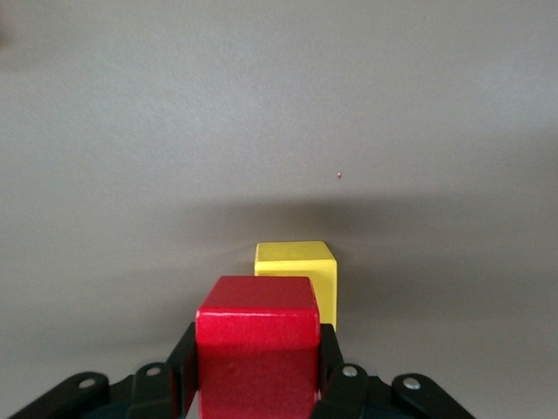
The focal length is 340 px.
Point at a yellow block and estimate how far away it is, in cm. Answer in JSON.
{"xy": [310, 259], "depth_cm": 20.4}
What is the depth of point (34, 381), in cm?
25.2
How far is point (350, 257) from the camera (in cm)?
24.8
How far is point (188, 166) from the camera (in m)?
0.233
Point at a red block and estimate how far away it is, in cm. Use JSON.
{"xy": [256, 322], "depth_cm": 13.9}
